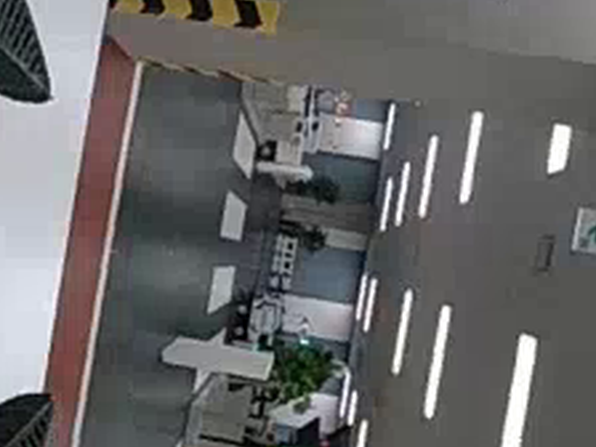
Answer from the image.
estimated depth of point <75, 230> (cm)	267
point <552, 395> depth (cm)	358
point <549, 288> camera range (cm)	393
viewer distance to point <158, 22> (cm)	236
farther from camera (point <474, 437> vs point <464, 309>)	point <464, 309>
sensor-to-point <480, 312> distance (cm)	537
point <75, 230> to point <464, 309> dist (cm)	432
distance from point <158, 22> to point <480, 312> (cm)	410
